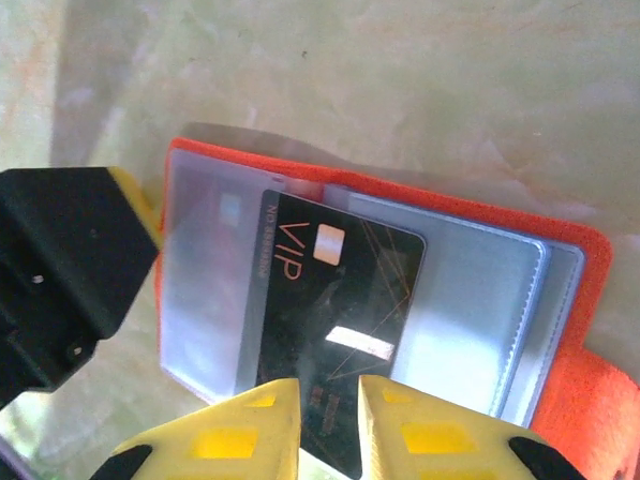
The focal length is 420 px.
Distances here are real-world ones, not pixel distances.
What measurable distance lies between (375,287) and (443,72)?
0.065m

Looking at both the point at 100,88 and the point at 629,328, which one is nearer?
the point at 629,328

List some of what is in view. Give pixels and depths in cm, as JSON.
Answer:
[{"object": "orange-red card holder", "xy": [610, 398], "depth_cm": 10.3}, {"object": "black VIP credit card", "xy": [340, 287], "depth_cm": 13.8}]

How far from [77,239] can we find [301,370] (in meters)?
0.088

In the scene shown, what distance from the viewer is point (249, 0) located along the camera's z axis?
5.47 inches

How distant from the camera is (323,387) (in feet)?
0.492

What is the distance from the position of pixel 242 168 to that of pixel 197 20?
2.26 inches

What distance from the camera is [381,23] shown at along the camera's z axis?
11.7 cm

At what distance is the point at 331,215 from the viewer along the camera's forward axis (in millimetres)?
134

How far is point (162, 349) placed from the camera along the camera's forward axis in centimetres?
19.8

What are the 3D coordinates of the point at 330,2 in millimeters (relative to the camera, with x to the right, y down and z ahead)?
(3, -72, 124)

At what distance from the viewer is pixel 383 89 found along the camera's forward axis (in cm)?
12.0

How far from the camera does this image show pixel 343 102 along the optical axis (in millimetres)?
128

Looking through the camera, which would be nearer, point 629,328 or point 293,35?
point 629,328

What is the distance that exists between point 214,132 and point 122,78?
0.196 ft

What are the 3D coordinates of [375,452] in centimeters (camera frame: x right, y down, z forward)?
(0.9, 3.4, 6.7)

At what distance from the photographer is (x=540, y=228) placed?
0.344ft

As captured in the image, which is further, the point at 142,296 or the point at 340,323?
the point at 142,296
